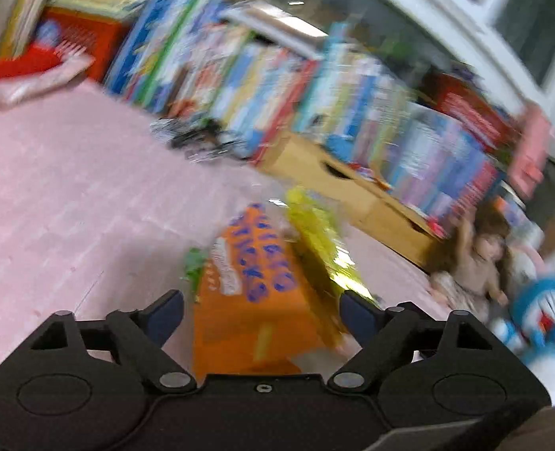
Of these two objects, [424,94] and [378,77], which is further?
[424,94]

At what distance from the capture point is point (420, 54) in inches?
25.85

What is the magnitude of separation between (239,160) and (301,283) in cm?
38.4

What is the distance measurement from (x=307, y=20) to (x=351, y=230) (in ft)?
1.85

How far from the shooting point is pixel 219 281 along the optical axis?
0.18 metres

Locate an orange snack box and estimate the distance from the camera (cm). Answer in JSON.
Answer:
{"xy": [249, 289], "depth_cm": 17.2}

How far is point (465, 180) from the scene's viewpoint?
23.26 inches

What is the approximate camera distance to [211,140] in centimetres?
47.5

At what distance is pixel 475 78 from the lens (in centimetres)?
48.2

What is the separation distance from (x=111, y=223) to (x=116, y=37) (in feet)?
1.32

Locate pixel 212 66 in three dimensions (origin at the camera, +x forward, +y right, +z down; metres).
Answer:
(0.491, -0.118, -0.298)

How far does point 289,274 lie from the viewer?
0.544ft

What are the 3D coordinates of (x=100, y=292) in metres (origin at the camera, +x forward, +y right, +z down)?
(0.181, -0.125, 0.048)

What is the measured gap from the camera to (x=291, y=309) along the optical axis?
0.16m

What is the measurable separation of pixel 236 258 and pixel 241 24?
0.47m

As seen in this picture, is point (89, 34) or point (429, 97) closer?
point (89, 34)

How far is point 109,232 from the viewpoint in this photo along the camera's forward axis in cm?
22.8

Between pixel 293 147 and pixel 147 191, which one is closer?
pixel 147 191
